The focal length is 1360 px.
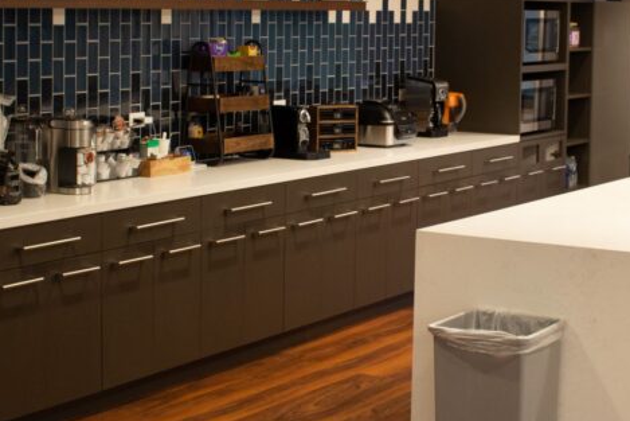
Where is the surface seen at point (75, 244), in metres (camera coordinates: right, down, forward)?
(-0.93, 0.13, 5.34)

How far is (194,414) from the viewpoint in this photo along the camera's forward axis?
565 cm

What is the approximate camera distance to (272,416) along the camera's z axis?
18.5 ft

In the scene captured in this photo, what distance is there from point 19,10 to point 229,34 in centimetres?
143

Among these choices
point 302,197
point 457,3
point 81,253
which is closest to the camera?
point 81,253

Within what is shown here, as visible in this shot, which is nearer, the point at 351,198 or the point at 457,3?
the point at 351,198

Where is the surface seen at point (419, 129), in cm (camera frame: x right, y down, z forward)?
(64, -49, 831)

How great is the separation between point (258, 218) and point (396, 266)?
136cm

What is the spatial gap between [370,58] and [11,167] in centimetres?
322

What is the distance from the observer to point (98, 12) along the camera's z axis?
20.4 ft

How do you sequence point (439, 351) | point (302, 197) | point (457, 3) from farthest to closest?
point (457, 3), point (302, 197), point (439, 351)

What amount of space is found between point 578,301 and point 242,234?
2029mm

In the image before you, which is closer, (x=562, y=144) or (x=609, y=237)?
(x=609, y=237)

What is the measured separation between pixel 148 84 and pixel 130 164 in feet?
1.72

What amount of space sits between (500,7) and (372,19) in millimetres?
913

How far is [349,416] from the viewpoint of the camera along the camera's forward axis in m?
5.64

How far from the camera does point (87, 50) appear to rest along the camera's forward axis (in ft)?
20.3

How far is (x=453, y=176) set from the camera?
779cm

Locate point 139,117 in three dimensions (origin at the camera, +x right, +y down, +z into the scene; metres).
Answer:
(-0.82, -0.43, 6.35)

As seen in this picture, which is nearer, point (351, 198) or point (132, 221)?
point (132, 221)

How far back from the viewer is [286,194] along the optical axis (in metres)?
6.47

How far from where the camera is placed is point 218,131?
687 centimetres

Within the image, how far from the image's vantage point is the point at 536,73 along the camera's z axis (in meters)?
8.82
